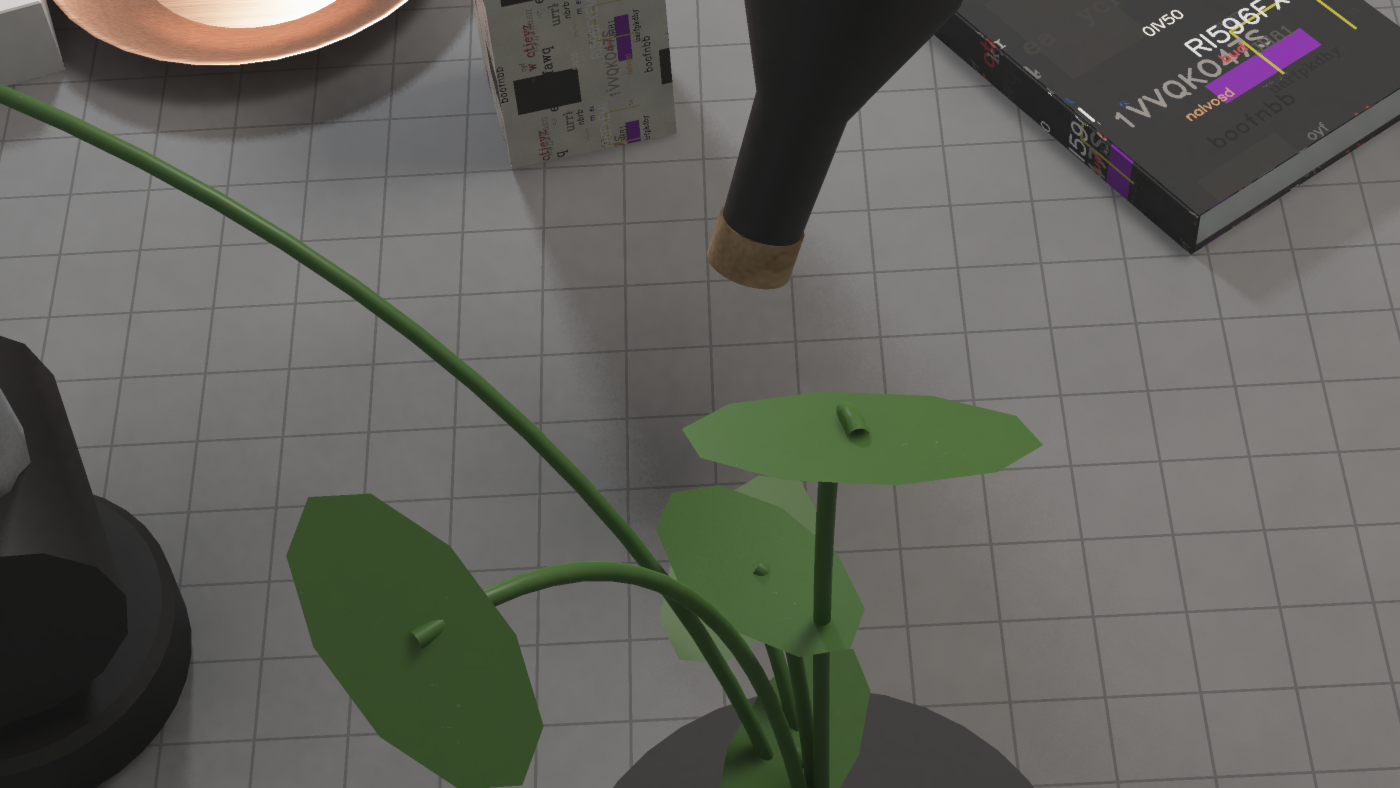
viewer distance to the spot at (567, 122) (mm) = 1025
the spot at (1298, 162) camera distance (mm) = 1002
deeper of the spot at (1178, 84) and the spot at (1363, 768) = spot at (1178, 84)
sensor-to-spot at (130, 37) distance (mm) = 1072
